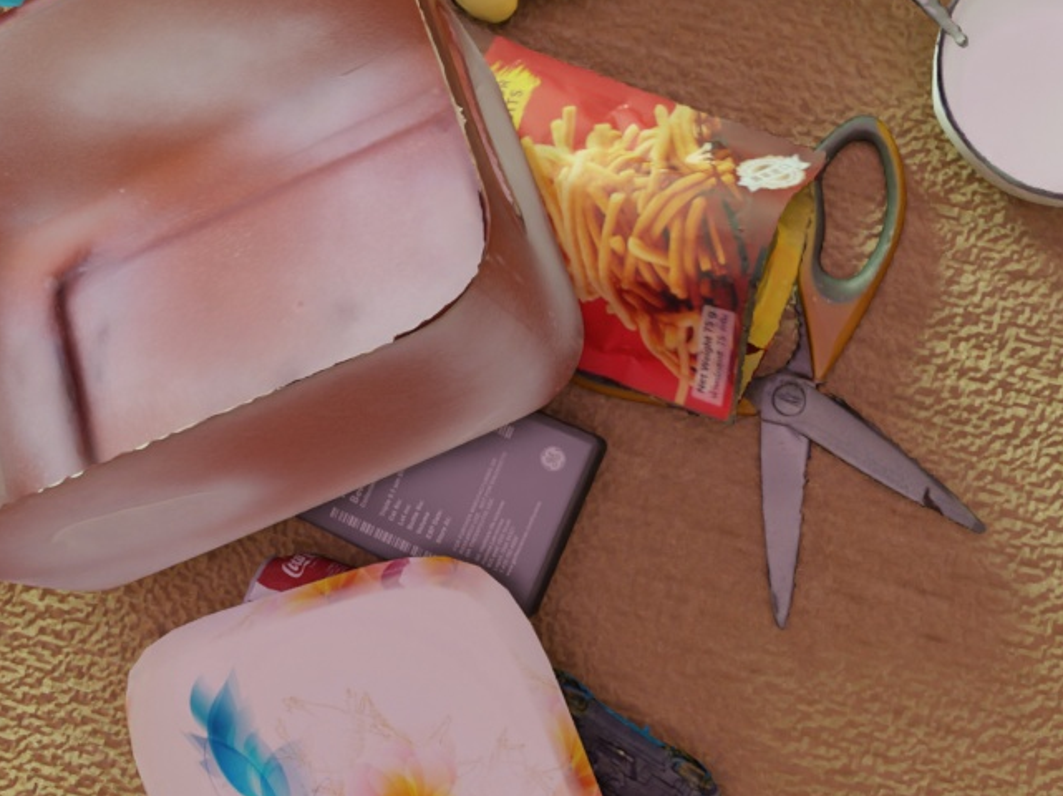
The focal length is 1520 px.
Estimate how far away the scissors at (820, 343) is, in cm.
65.8
